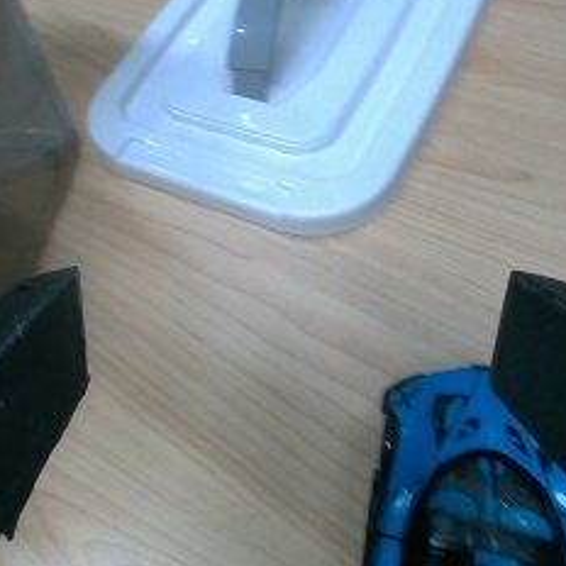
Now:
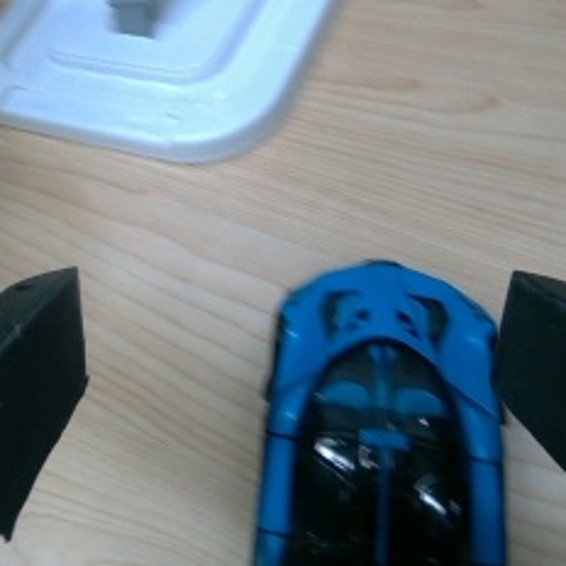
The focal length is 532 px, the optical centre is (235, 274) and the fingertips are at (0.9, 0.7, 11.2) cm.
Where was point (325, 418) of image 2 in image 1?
[433, 525]
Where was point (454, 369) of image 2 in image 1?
[563, 493]
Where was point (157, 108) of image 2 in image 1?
[270, 176]
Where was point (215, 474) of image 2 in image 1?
[314, 554]
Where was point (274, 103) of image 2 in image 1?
[385, 185]
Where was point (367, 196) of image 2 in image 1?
[472, 289]
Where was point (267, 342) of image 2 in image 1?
[371, 430]
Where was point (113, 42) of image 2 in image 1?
[228, 103]
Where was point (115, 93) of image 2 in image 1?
[229, 156]
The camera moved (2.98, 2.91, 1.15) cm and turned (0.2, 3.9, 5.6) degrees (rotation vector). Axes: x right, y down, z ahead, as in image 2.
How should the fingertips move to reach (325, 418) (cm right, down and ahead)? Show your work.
Match in image 1: (433, 525)
Lens distortion: small
Corrected for the turn = (433, 525) rotated by (-0.2, -3.9, -5.6) degrees = (416, 503)
Shift in x = 416 - 325 = 91 px
Pixels from centre = 416 - 235 = 181 px
Depth = (focal length × move right - pixels from centre × move ahead) / shift = (532 × 2.98 - 181 × 1.15) / 91 = (1585.36 - 208.15) / 91 = 1377.21 / 91 = 15.1 cm
Right of the camera = (x - centre x) × depth / focal length = (325 - 235) × 15.1 / 532 = 2.6 cm
Down from the camera = (y - centre y) × depth / focal length = (418 - 274) × 15.1 / 532 = 4.1 cm
From the fingertips = (right, down, depth) - fingertips = (2.6, 4.1, 15.1) - (0.9, 0.7, 11.2) = (1.7, 3.4, 3.9) cm
Is that point where the fingertips would close? no
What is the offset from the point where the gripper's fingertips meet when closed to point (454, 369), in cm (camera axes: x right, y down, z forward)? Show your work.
Match in image 1: (563, 493)
Lens distortion: small
Corrected for the turn = (563, 493) rotated by (-0.2, -3.9, -5.6) degrees = (534, 456)
Shift in y = 456 - 369 = 87 px
Pixels from centre = 456 - 274 = 182 px
Depth = (focal length × move down - pixels from centre × move ahead) / shift = (532 × 2.91 - 182 × 1.15) / 87 = (1548.12 - 209.3) / 87 = 1338.82 / 87 = 15.4 cm
Right of the camera = (x - centre x) × depth / focal length = (454 - 235) × 15.4 / 532 = 6.3 cm
Down from the camera = (y - centre y) × depth / focal length = (369 - 274) × 15.4 / 532 = 2.8 cm
From the fingertips = (right, down, depth) - fingertips = (6.3, 2.8, 15.4) - (0.9, 0.7, 11.2) = (5.4, 2.1, 4.2) cm
Is that point where the fingertips would close? no
